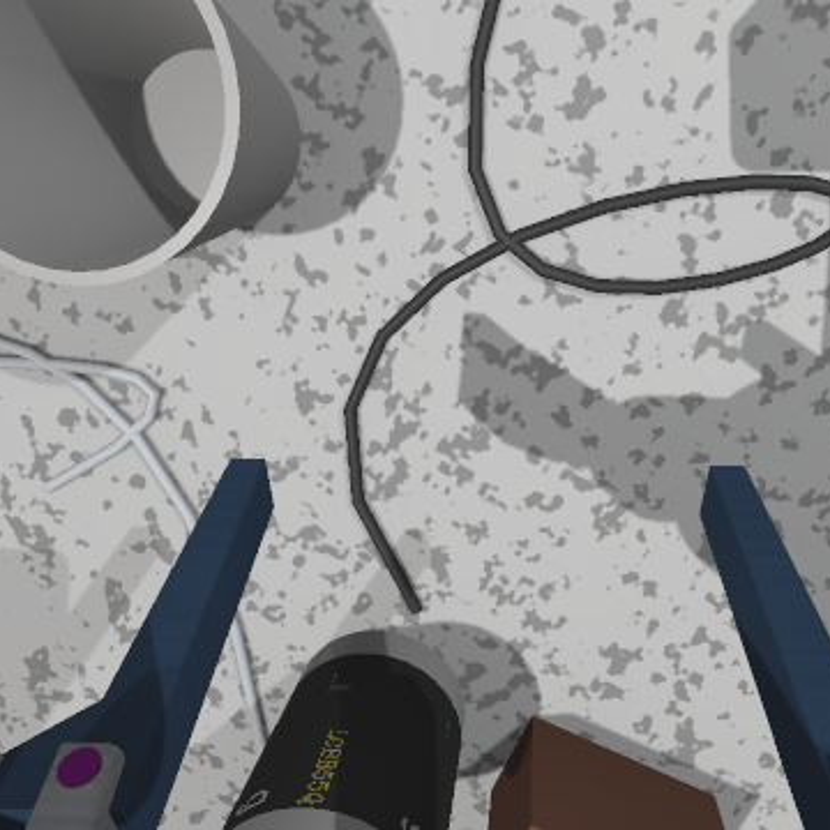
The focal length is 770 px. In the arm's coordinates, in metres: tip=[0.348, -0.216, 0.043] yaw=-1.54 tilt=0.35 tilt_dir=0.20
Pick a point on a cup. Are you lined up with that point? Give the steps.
Cup: pixel (86, 127)
Going straight down, the gripper lands at: (509, 367)
Offset right in the picture ~ -0.118 m
Offset up in the picture ~ 0.069 m
Picture right, in the arm's axes = (cos(yaw), sin(yaw)) = (cos(-1.54), sin(-1.54)) = (0.031, -1.000)
Picture up, in the arm's axes = (-sin(yaw), cos(yaw)) = (1.000, 0.031)
Move = offset right * picture right + offset up * picture up = -0.118 * (0.031, -1.000) + 0.069 * (1.000, 0.031) = (0.065, 0.120) m
Goal = tip + move = (0.348, -0.216) + (0.065, 0.120) = (0.413, -0.096) m
Length of the move = sqrt(0.065**2 + 0.120**2) = 0.136 m
Lined up (within 0.02 m)? 0.136 >= 0.02, so no
